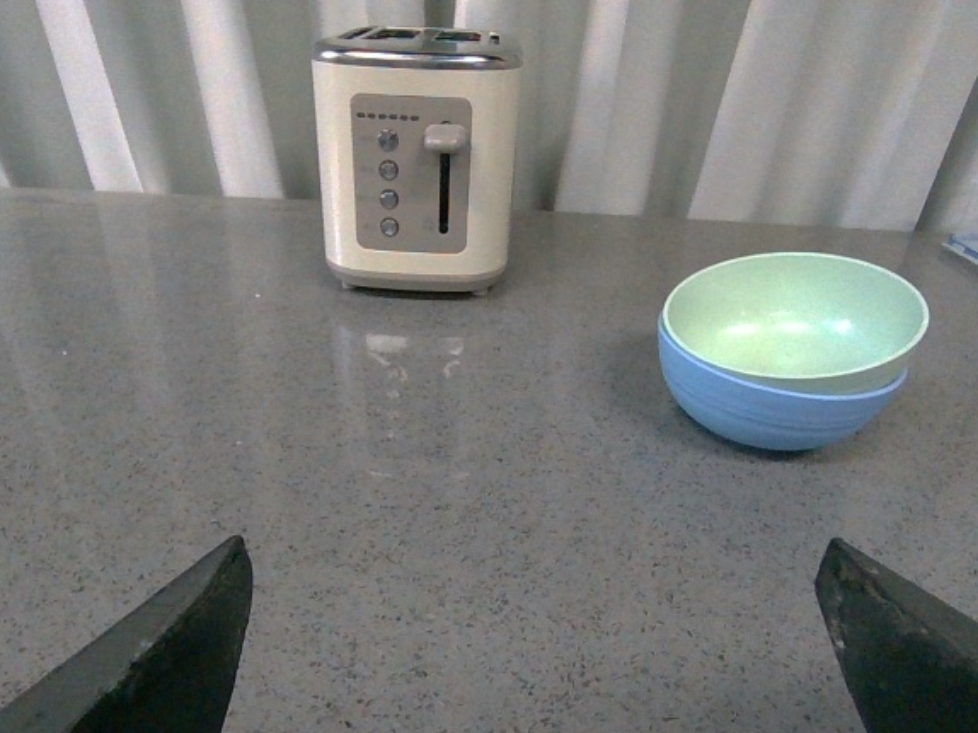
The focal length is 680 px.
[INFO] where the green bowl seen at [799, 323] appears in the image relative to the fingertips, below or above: Above.
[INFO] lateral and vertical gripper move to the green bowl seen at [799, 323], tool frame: 8.1 inches right, 3.7 inches down.
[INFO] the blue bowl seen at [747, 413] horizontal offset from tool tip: 5.4 inches right.
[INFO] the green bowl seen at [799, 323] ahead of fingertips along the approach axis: 12.9 inches.
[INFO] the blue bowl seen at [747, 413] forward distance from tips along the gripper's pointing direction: 9.0 inches.
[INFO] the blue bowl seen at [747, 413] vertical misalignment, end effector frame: 4.1 inches down.
